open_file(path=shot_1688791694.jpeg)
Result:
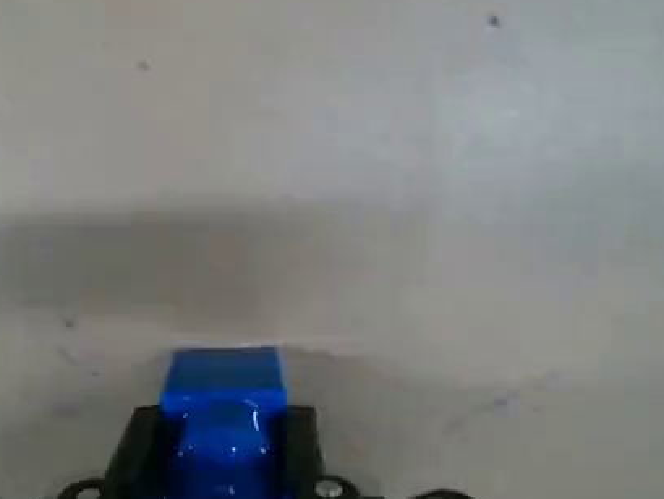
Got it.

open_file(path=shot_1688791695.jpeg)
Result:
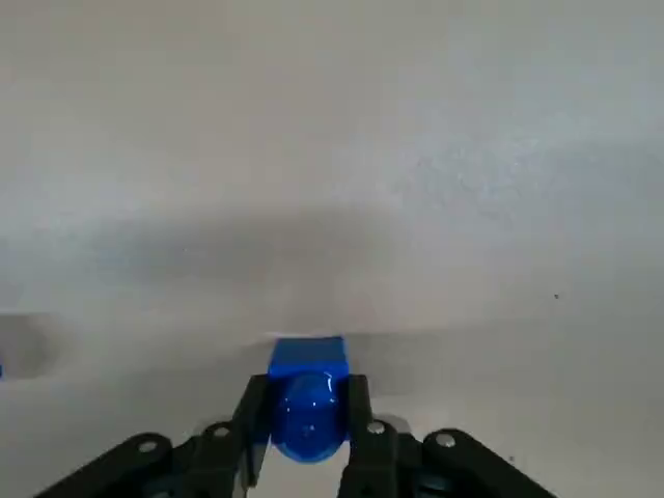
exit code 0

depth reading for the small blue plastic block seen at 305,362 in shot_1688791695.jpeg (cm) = 15.6
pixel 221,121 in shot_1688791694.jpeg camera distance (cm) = 18.2
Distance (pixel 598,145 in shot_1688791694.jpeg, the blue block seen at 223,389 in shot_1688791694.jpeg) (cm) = 12.8
